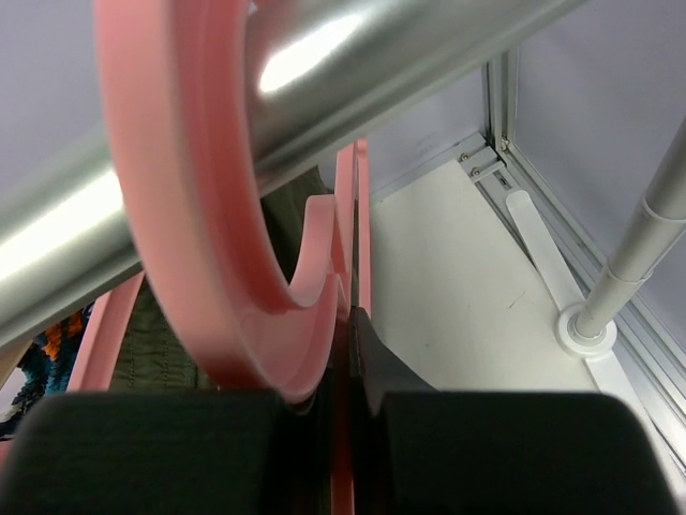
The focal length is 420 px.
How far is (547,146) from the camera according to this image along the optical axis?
506mm

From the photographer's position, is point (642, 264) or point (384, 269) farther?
point (384, 269)

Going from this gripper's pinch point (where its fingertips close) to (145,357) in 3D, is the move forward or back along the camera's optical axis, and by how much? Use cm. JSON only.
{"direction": "forward", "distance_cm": 9.0}

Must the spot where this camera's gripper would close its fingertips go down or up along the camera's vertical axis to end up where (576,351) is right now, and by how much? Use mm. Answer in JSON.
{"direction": "down", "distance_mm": 75}

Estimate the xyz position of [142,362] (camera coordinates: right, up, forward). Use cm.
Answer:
(-11.8, -5.7, 23.9)

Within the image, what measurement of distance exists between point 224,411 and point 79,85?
0.398 m

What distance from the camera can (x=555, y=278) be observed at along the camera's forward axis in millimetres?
476

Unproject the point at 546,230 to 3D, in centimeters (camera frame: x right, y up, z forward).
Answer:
(23.5, 3.8, 49.5)

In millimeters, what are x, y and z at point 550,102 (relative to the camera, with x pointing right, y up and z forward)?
(218, 171, 447)

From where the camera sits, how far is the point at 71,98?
34.1 centimetres

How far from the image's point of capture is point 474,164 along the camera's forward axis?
593 millimetres

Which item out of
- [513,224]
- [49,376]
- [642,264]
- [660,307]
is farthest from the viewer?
[513,224]

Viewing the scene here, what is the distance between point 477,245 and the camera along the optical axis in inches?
21.34

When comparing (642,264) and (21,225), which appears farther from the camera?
(642,264)

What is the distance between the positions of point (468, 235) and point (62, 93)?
456mm

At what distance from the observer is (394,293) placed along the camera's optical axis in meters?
0.556

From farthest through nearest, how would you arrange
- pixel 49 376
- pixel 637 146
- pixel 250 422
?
pixel 637 146
pixel 49 376
pixel 250 422

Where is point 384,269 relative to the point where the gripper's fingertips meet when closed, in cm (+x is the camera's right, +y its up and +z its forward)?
(5.2, 0.9, 42.3)

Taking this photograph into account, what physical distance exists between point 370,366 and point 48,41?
359mm

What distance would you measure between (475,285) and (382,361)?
45.7 centimetres

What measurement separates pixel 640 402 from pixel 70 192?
0.510m

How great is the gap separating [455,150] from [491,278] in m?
0.201

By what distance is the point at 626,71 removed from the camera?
0.321 meters

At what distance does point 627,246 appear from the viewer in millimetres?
214

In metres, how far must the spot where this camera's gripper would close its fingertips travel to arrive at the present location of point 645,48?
0.307

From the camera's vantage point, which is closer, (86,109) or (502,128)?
(86,109)

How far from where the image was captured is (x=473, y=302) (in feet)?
1.703
